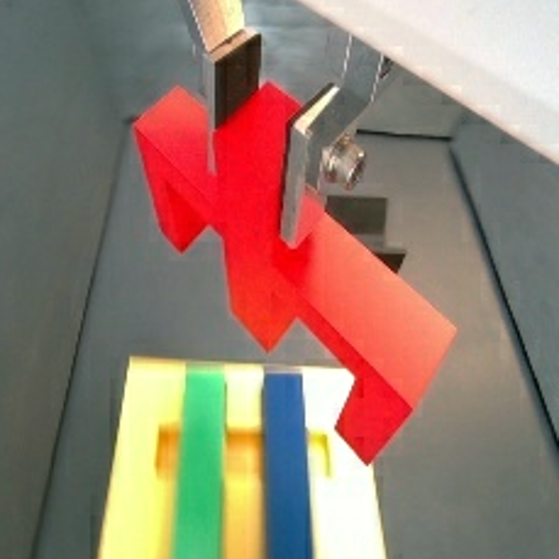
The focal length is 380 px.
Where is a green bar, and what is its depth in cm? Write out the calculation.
Pixel: (198, 540)
Opposite edges: (178, 471), (220, 471)
Size in pixels = 220 - 178 = 42 px
True size ≈ 3.4 cm
Depth = focal length · true size / size in pixels = 380 · 3.4 / 42 = 30.8 cm
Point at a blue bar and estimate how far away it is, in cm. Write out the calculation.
Pixel: (286, 474)
Opposite edges: (264, 474), (305, 472)
Size in pixels = √((305 - 264)² + (474 - 472)²) = 41 px
True size ≈ 3.4 cm
Depth = focal length · true size / size in pixels = 380 · 3.4 / 41 = 31.5 cm
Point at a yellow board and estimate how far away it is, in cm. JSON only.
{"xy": [140, 506], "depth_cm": 32.1}
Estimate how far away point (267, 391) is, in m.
0.344
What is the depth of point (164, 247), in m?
0.518
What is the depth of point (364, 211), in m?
0.529
